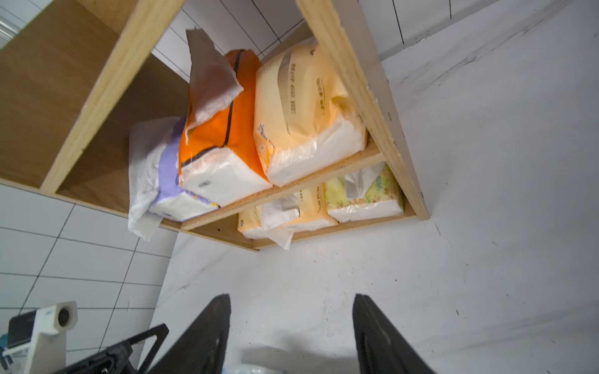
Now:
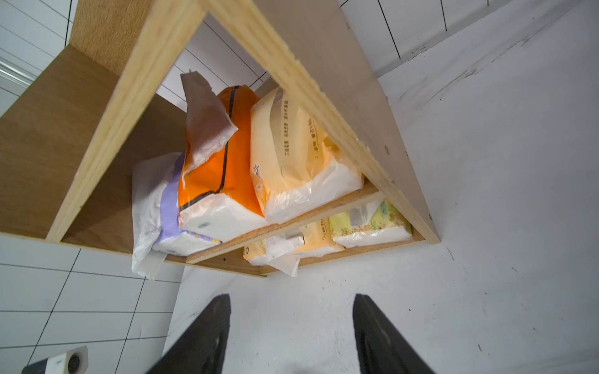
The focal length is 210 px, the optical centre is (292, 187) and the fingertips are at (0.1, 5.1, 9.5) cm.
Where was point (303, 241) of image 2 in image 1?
[298, 214]
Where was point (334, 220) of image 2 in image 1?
[330, 193]
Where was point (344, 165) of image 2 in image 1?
[350, 122]
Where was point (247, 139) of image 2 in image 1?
[251, 101]
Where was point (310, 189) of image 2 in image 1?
[316, 144]
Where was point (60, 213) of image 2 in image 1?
[59, 157]
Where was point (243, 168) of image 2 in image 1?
[247, 128]
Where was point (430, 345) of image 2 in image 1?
[413, 311]
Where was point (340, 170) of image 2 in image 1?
[346, 127]
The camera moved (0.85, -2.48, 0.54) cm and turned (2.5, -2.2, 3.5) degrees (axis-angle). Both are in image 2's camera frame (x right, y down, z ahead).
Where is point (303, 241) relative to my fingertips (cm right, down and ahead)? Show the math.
Same point in image 1: (298, 214)
Lens distortion: small, but non-square pixels can throw off triangulation
Estimated depth: about 31.4 cm
Right of the camera: about 1.5 cm
Down from the camera: about 7.6 cm
Offset = (right, down, depth) - fingertips = (1.5, 7.6, 31.4) - (0.1, 5.1, 9.5) = (1.4, 2.5, 21.9) cm
Between the fingers? no
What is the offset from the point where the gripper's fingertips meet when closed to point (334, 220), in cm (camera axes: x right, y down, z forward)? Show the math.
Same point in image 1: (330, 193)
Lens distortion: small, but non-square pixels can throw off triangulation
Estimated depth: about 29.3 cm
Right of the camera: about 5.8 cm
Down from the camera: about 4.3 cm
Offset = (right, down, depth) - fingertips = (5.8, 4.3, 29.3) - (0.1, 5.1, 9.5) = (5.7, -0.8, 19.8) cm
Between the fingers? no
